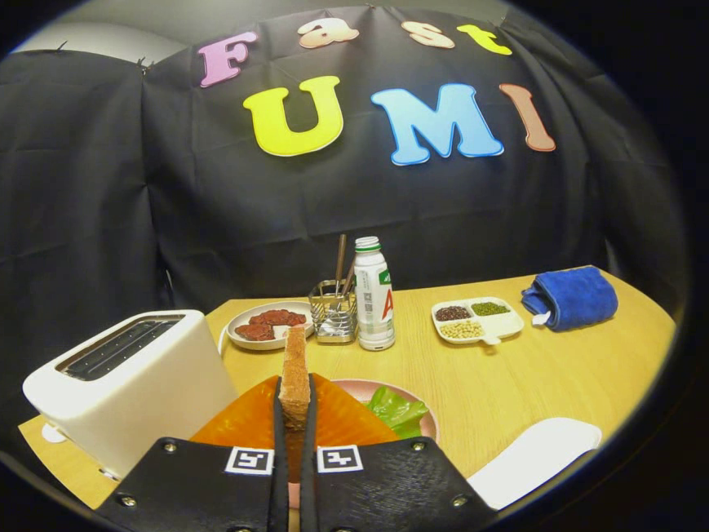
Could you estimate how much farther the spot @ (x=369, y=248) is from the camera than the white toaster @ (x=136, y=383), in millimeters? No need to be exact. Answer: 281 mm.
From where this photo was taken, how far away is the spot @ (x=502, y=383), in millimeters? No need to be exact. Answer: 292 mm.
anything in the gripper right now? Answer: Yes, it's holding a slice of bread.
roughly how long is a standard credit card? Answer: A standard credit card is about 8.6 cm long.
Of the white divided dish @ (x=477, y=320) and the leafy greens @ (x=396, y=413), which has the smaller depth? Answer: The leafy greens.
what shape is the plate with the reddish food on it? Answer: Round
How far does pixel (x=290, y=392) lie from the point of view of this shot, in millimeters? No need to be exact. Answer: 108 mm.
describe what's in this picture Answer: A gripper is over a wooden table set with a white toaster, plates of food, a bottle and a blue cloth, with colorful letters on a black curtain behind.
